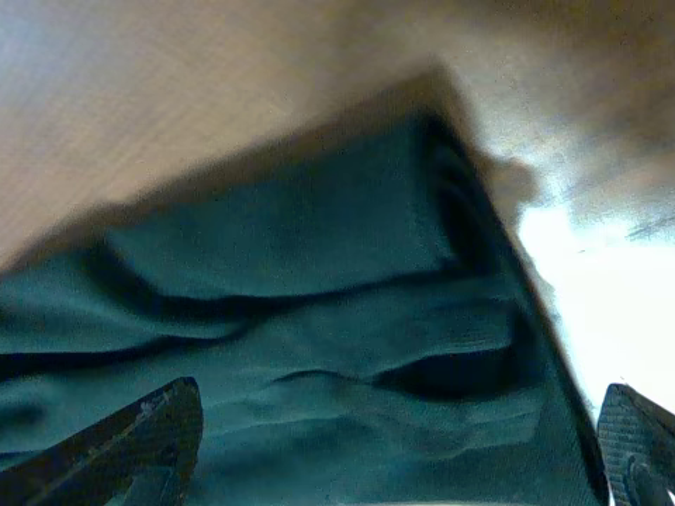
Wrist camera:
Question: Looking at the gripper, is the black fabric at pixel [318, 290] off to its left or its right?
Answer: Left

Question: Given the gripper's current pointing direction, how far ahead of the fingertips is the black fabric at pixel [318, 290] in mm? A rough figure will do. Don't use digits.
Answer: Sixty-three millimetres

